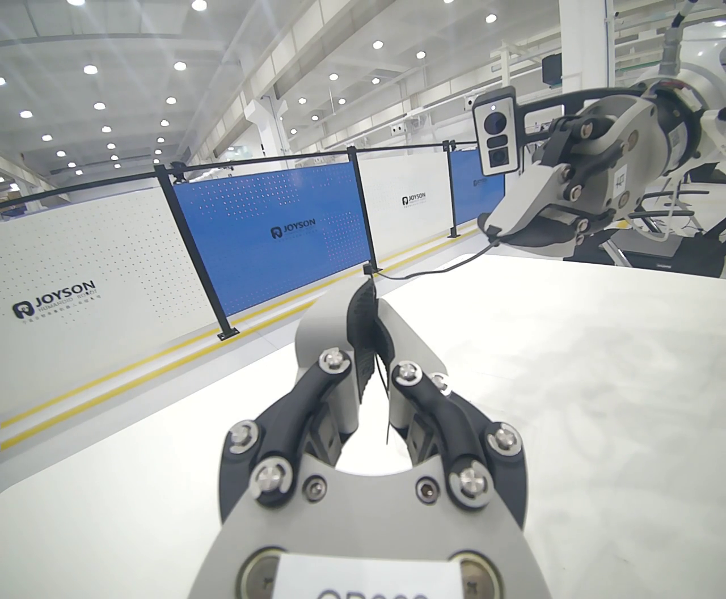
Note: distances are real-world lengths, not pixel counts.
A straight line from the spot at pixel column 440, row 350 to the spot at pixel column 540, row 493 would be 203 mm long.
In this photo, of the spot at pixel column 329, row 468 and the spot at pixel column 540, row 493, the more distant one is the spot at pixel column 540, row 493.
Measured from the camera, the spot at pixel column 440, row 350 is 381 mm away.
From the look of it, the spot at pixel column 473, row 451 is 66 mm from the camera.
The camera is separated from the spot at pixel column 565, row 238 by 189 mm.
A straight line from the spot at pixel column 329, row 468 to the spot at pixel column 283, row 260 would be 2243 mm long.
